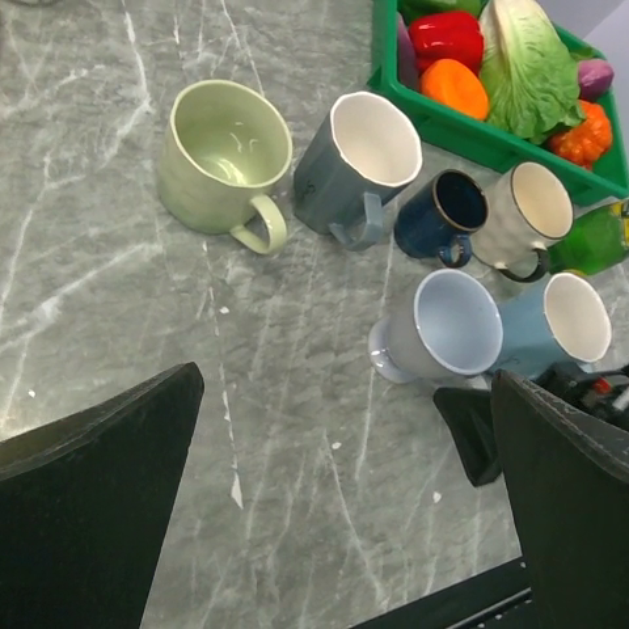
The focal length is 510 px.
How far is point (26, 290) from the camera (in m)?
0.347
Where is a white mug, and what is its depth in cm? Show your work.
Pixel: (531, 210)
Edges: (496, 267), (549, 171)
Size in the image = √((549 − 496)² + (267 − 171)²) = 110 px
Real size ≈ 11.3 cm
Distance from the camera = focal length × real size ÷ size in the image = 510 × 11.3 ÷ 110 = 52.4 cm
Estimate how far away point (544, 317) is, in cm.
42.8
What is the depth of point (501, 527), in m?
0.477
